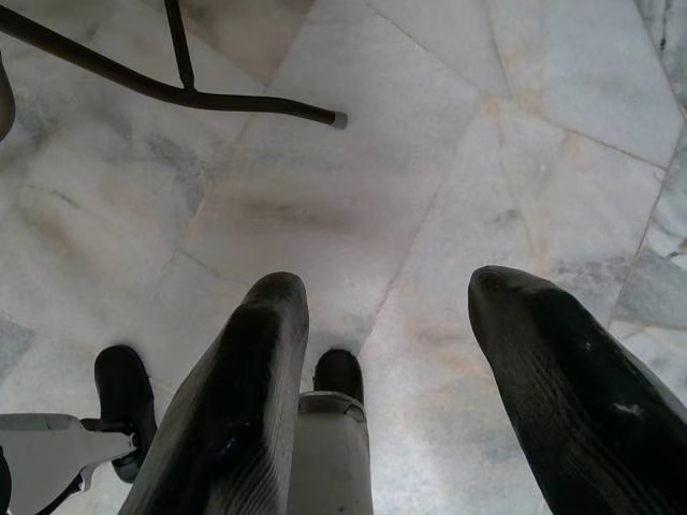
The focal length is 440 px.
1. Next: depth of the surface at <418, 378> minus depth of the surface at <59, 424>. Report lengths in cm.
21.0 centimetres more distance.
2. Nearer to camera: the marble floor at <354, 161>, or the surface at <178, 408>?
The surface at <178, 408>, by the look of it.
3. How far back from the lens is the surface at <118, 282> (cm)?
I'd estimate 66.3 centimetres.
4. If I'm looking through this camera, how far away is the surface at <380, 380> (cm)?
It's roughly 63.8 centimetres from the lens.
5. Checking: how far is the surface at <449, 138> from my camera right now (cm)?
The camera is 69.2 centimetres from the surface at <449, 138>.
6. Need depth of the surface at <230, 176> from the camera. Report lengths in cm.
Depth: 68.5 centimetres.
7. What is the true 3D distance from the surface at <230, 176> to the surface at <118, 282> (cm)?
~23.6 centimetres
